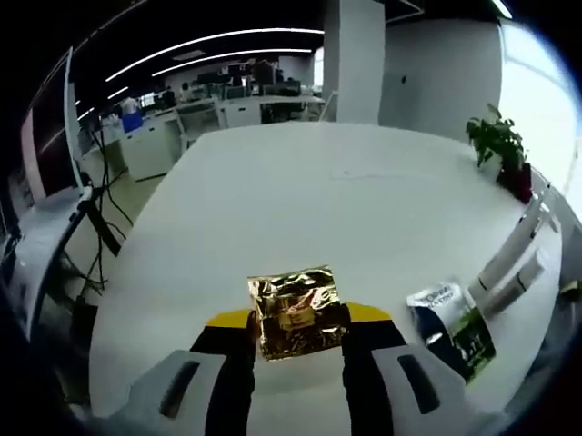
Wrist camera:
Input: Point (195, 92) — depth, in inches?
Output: 135.4 inches
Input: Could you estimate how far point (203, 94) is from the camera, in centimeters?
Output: 353.7 centimeters
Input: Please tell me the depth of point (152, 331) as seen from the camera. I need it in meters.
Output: 0.156 meters
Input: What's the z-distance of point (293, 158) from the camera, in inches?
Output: 20.1 inches
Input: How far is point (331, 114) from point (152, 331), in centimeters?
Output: 295.7 centimeters
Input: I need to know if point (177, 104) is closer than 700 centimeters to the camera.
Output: yes
